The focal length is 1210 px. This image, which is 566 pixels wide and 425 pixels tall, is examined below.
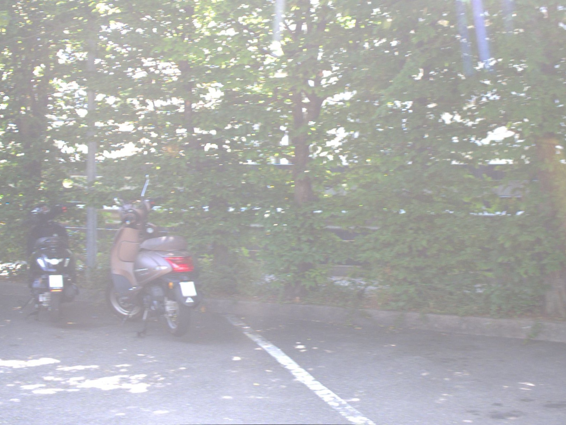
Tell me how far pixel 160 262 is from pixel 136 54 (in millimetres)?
3724

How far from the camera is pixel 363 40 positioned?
34.4ft

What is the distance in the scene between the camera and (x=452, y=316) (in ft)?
34.9

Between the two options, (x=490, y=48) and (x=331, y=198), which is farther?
(x=331, y=198)

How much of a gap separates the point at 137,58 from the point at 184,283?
4.01 m

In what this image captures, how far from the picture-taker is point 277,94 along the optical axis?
11.8 m

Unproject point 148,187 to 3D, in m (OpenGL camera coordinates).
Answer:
(-1.36, 0.26, -12.29)

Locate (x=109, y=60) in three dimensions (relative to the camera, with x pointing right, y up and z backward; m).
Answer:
(-1.99, 1.72, -13.84)

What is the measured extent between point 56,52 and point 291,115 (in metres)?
3.03

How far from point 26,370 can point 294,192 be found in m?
3.93

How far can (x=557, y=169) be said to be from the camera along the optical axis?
977 centimetres

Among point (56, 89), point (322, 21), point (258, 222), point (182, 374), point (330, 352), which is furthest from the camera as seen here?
point (56, 89)

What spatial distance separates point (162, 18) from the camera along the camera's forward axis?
11715 mm

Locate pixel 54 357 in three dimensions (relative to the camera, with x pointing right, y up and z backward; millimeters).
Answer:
(-1810, -1140, -9589)

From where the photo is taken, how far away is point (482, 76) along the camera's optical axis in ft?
37.2

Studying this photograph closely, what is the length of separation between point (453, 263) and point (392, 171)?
99cm

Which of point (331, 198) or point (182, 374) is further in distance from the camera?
point (331, 198)

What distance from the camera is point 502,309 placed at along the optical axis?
10463 millimetres

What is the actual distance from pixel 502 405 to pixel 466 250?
3.62 metres

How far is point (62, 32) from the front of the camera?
43.0 feet

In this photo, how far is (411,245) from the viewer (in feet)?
36.1

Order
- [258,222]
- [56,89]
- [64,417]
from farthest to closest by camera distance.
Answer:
[56,89], [258,222], [64,417]

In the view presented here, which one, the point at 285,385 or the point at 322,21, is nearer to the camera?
the point at 285,385
